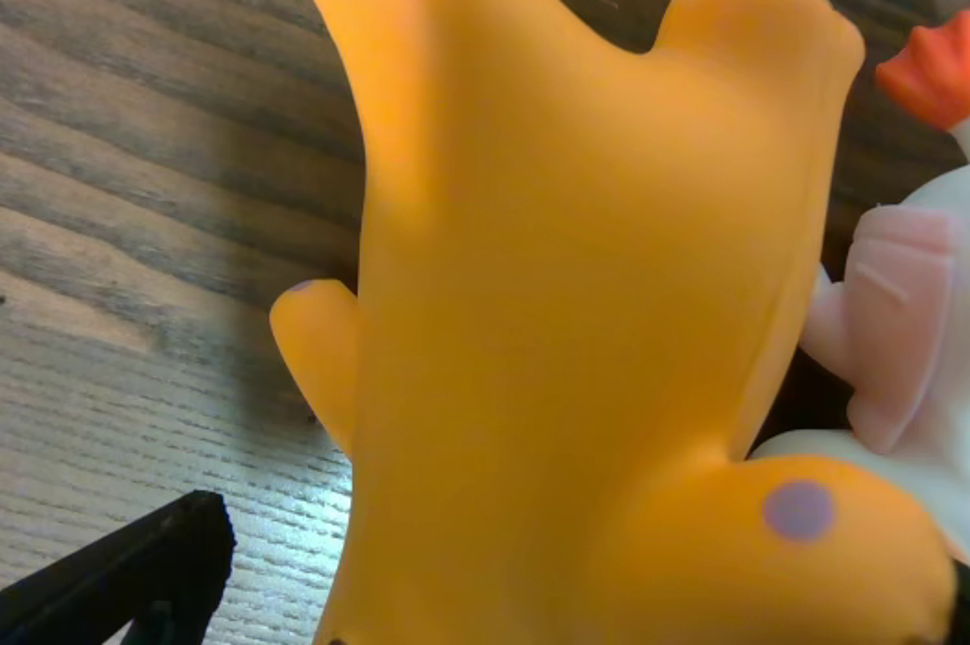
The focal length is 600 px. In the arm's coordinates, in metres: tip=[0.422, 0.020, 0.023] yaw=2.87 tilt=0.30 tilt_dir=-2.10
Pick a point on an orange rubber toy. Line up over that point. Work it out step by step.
Orange rubber toy: pixel (539, 376)
Where the gripper would land: (498, 526)
Offset right in the image ~ 0.003 m
Offset up in the image ~ 0.030 m
Image right, in the arm's axes = (cos(yaw), sin(yaw)) = (cos(2.87), sin(2.87)) = (-0.963, 0.268)
Image up, in the arm's axes = (-sin(yaw), cos(yaw)) = (-0.268, -0.963)
Move = offset right * image right + offset up * image up = 0.003 * (-0.963, 0.268) + 0.030 * (-0.268, -0.963) = (-0.011, -0.028) m
New position = tip + move = (0.422, 0.020) + (-0.011, -0.028) = (0.411, -0.008) m
Distance to move = sqrt((-0.011)**2 + (-0.028)**2) = 0.030 m
Lined up already (within 0.02 m)? 0.030 >= 0.02, so no
